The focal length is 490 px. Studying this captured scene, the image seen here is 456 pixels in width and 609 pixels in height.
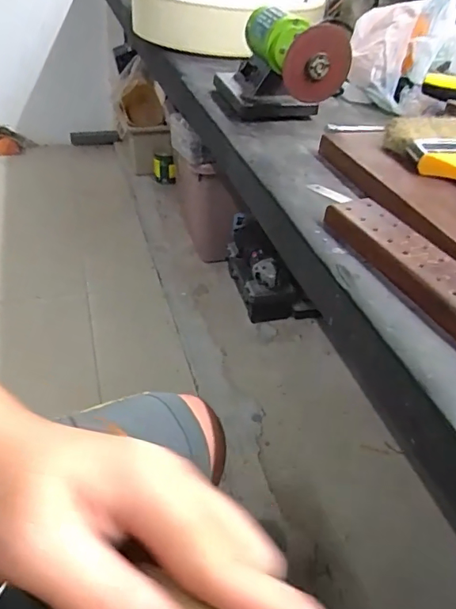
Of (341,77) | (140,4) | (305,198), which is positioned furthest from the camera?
(140,4)

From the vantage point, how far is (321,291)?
1.546 ft

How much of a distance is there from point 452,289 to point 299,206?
19.4 cm

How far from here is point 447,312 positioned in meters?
0.371

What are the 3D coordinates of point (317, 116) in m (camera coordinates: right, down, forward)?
(0.132, -0.278, 0.718)

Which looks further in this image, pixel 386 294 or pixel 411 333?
pixel 386 294

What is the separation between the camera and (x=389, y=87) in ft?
2.467

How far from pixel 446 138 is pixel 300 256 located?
22.0 centimetres

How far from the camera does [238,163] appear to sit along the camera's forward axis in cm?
63.8

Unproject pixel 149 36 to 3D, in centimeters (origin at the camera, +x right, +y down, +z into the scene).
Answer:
(-17.7, -60.4, 109.5)

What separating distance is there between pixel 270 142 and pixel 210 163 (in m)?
0.770

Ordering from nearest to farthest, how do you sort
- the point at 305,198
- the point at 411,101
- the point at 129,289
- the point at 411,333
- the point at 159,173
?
the point at 411,333 < the point at 305,198 < the point at 411,101 < the point at 129,289 < the point at 159,173

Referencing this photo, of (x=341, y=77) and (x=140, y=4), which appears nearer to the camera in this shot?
(x=341, y=77)

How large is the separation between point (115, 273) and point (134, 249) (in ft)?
0.460

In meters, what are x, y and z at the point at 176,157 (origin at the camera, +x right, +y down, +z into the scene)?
(-0.210, -0.591, 1.962)

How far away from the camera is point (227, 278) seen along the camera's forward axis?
1559mm

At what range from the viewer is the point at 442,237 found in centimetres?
42.9

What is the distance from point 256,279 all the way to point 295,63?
0.812 metres

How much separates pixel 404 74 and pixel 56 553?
810 millimetres

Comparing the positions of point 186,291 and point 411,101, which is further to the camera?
point 186,291

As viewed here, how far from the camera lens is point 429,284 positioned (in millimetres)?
389

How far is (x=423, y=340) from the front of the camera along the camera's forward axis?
35.7cm

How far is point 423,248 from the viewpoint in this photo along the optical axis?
415mm
